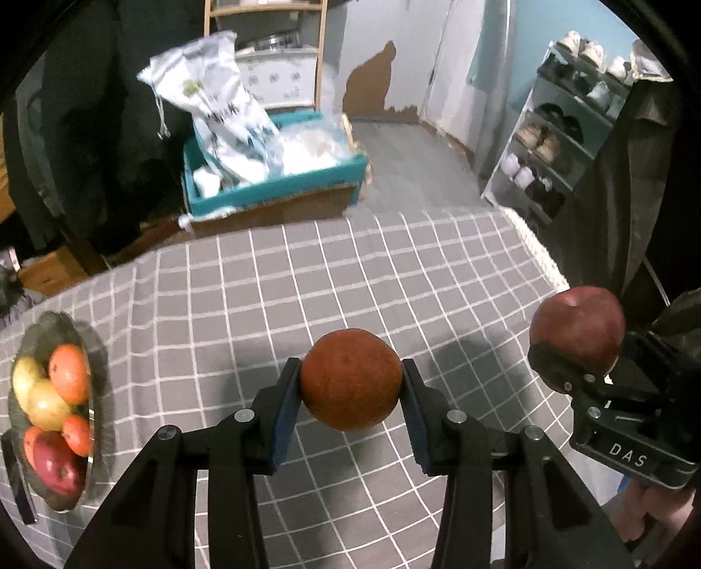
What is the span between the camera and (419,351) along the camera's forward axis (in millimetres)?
282

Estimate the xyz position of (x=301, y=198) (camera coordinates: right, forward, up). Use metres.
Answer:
(-0.089, 0.479, 0.182)

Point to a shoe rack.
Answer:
(565, 131)

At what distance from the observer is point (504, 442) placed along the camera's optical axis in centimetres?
6.3

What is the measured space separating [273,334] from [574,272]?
879mm

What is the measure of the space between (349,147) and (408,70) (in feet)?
4.552

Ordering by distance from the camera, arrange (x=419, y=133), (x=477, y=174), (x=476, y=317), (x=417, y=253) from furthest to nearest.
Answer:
(x=419, y=133)
(x=477, y=174)
(x=417, y=253)
(x=476, y=317)

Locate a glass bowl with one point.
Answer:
(45, 338)

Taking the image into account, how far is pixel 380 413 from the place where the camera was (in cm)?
9.7

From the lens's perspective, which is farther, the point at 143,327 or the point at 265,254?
the point at 265,254

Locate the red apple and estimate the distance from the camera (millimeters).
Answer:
(577, 329), 110 millimeters

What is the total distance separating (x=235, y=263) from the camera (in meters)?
0.290

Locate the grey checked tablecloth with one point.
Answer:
(263, 285)

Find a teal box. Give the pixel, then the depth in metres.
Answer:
[276,188], 0.433 metres

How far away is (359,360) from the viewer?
0.099 m

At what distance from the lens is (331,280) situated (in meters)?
0.307

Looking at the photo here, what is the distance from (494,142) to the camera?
110.6 cm

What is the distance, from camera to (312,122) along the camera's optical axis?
1.381 feet

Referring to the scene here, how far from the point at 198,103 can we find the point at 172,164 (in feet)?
0.581

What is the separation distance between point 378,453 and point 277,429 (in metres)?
0.185

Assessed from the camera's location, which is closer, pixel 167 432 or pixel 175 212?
pixel 167 432

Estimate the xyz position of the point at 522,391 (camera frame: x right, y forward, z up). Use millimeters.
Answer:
(209, 261, -117)
